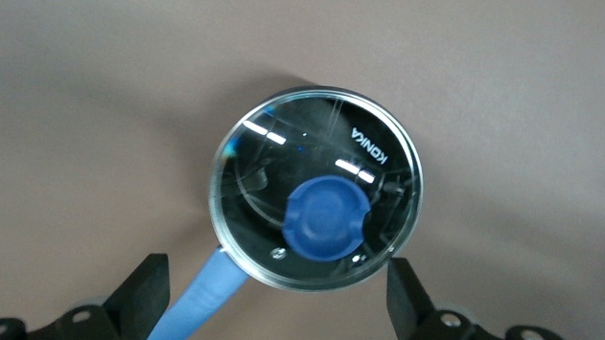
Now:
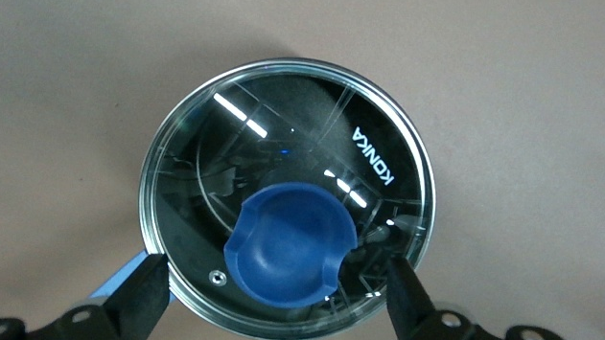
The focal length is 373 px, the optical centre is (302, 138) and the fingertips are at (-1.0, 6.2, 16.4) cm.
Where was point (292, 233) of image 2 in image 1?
[325, 210]
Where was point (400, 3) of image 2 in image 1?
[367, 20]
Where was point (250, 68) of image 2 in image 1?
[268, 104]
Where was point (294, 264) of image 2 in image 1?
[331, 230]
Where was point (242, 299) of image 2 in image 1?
[296, 266]
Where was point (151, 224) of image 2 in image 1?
[222, 228]
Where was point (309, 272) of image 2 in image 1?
[342, 233]
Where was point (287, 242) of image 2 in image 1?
[323, 217]
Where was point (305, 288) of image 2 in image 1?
[341, 244]
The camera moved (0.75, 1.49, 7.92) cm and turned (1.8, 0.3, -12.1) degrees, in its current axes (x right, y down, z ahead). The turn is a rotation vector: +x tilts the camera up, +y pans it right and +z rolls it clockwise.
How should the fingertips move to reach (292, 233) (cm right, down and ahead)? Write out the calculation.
Same point in image 1: (325, 210)
Lens distortion: small
With the camera's turn undone = (325, 210) rotated by (-1.8, -0.3, 12.1) degrees = (306, 225)
Shift in x = 306 - 292 = 14 px
Pixels from centre = 306 - 302 = 4 px
Depth = (focal length × move right - pixels from centre × move ahead) / shift = (373 × 0.75 - 4 × 7.92) / 14 = (279.75 - 31.68) / 14 = 248.07 / 14 = 17.7 cm
Right of the camera = (x - centre x) × depth / focal length = (292 - 302) × 17.7 / 373 = -0.5 cm
Down from the camera = (y - centre y) × depth / focal length = (233 - 138) × 17.7 / 373 = 4.5 cm
From the fingertips = (right, down, depth) - fingertips = (-0.5, 4.5, 17.7) - (-1.0, 6.2, 16.4) = (0.5, -1.7, 1.3) cm
Between the fingers? maybe
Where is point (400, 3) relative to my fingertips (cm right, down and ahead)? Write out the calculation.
Same point in image 1: (367, 20)
Lens distortion: small
With the camera's turn undone = (367, 20) rotated by (-1.8, -0.3, 12.1) degrees = (386, 49)
Shift in y = 49 - 3 = 46 px
Pixels from centre = 49 - 138 = -89 px
Depth = (focal length × move down - pixels from centre × move ahead) / shift = (373 × 1.49 - (-89) × 7.92) / 46 = (555.77 - (-704.88)) / 46 = 1260.65 / 46 = 27.4 cm
Right of the camera = (x - centre x) × depth / focal length = (400 - 302) × 27.4 / 373 = 7.2 cm
Down from the camera = (y - centre y) × depth / focal length = (3 - 138) × 27.4 / 373 = -9.9 cm
From the fingertips = (right, down, depth) - fingertips = (7.2, -9.9, 27.4) - (-1.0, 6.2, 16.4) = (8.2, -16.1, 11.0) cm
Between the fingers? no
